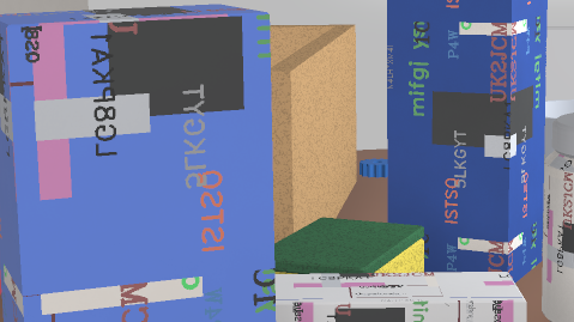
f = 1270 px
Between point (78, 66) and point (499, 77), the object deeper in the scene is point (499, 77).
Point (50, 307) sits 44.6 cm from the camera.
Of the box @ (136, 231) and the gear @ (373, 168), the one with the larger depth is the gear.
